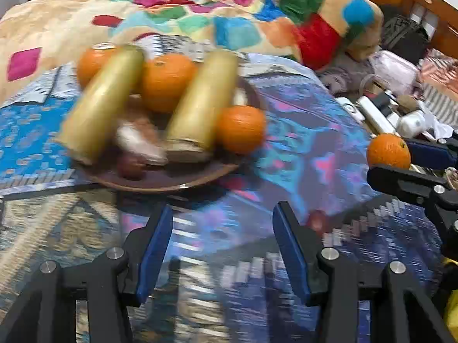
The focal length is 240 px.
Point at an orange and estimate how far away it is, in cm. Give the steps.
Position in the image: (241, 128)
Edge pixels: (217, 124), (265, 134)
Size in the image = sqrt((265 - 217)**2 + (134 - 124)**2) = 49 px
Actual size ~ 3.5 cm
Depth = focal length * actual size / size in the image = 240 * 3.5 / 49 = 17.1 cm
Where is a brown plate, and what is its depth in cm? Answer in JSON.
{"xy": [169, 177], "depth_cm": 17.2}
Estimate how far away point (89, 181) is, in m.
0.175
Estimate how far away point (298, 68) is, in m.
0.527
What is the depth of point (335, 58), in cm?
56.3
